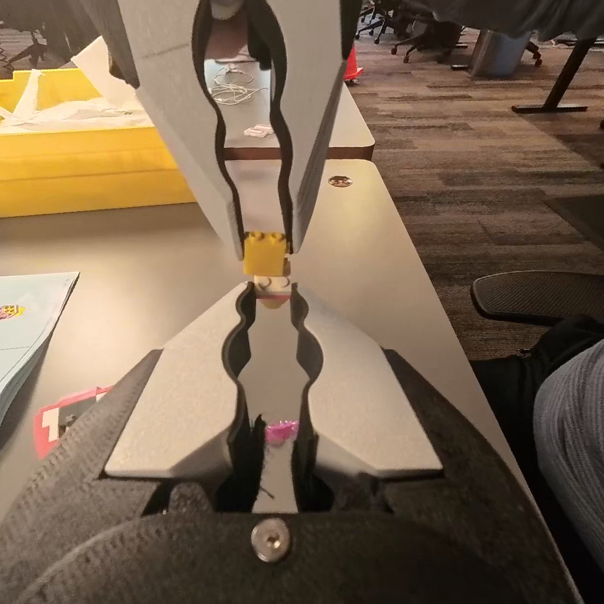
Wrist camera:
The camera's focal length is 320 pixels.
For this image, determine the depth of the yellow brick at (264, 253). (in mm)
128

how far away is the yellow brick at (264, 253) from the spot at (97, 420)
(in mm)
81

How far away from the viewer does the spot at (545, 282) sit in mm?
455

In three-dimensional space, how far apart are the spot at (545, 282) and the spot at (115, 306) in mm?
519

Estimate how far from the lens the spot at (115, 306) is. (in mm)
295

